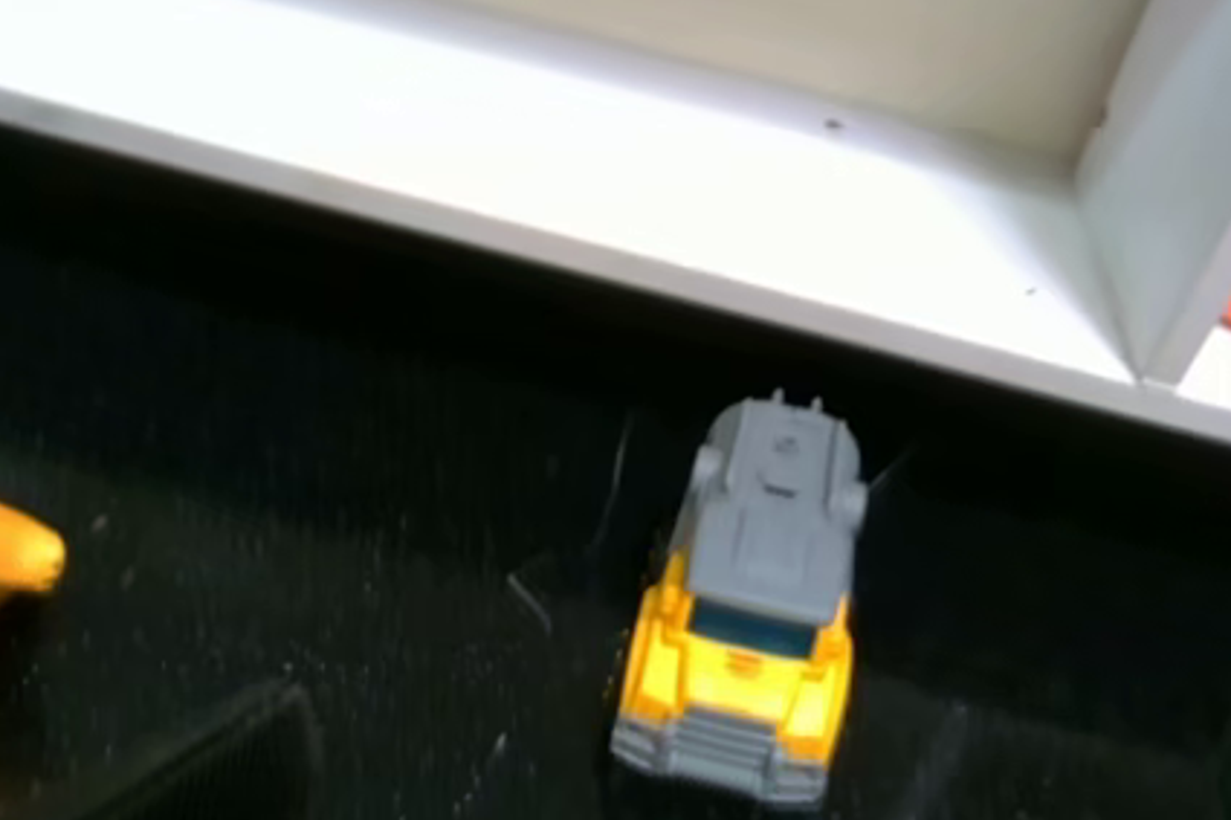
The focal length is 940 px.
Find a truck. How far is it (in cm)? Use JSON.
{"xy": [740, 656], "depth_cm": 23.8}
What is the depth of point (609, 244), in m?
0.296
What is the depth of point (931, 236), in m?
0.348
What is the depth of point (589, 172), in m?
0.334
